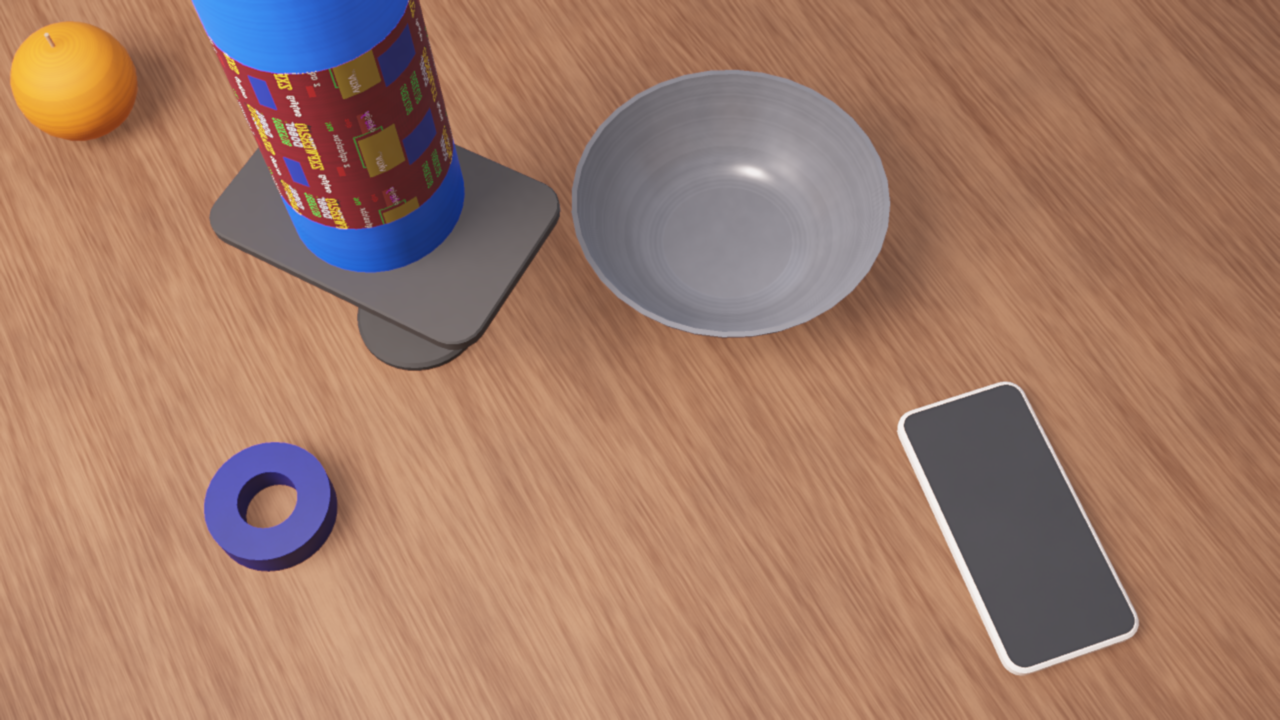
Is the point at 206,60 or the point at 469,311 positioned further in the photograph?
the point at 206,60

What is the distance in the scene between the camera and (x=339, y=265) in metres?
0.70

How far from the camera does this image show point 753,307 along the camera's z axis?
31.93 inches

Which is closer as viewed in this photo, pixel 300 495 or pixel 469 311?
pixel 469 311

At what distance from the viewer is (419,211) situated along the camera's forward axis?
67.4cm

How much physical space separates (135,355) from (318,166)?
0.843 feet

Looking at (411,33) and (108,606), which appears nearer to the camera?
(411,33)

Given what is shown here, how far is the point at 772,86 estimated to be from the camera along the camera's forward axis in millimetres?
830

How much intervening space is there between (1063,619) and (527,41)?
48.0 centimetres

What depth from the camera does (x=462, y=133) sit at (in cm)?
87.9

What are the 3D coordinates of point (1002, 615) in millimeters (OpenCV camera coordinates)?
(184, 130, 723)

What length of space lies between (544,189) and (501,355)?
0.12 m

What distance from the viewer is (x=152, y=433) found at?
0.79 m

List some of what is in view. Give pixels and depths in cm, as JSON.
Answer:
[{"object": "phone", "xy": [1016, 529], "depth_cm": 74.3}]

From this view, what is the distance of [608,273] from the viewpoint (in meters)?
0.79

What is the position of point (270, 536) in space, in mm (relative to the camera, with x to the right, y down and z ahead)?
(-193, 92, 742)

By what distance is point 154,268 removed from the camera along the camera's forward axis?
84.1 centimetres

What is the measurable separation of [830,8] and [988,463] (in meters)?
0.33
